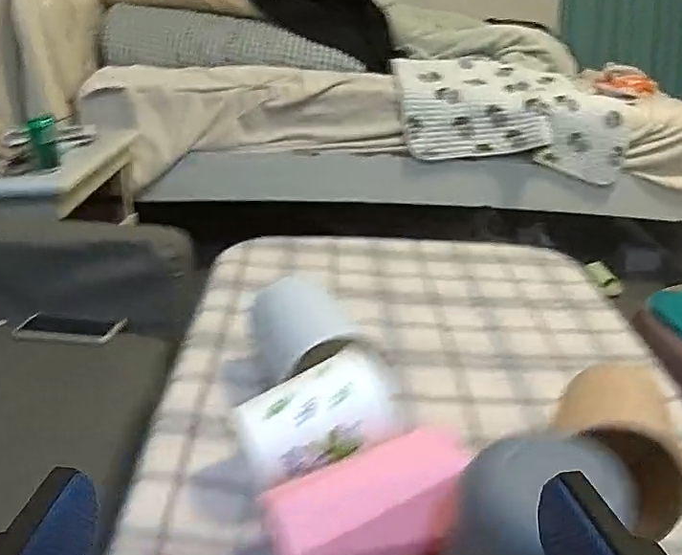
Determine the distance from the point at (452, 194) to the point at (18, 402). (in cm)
approximately 120.9 cm
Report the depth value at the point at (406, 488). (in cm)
approximately 25.0 cm
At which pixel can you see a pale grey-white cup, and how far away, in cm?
(300, 320), 36.6 cm
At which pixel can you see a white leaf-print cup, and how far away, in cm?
(315, 420), 29.7 cm
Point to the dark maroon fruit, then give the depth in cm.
I don't see the dark maroon fruit anywhere in the frame.
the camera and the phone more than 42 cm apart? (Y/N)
Y
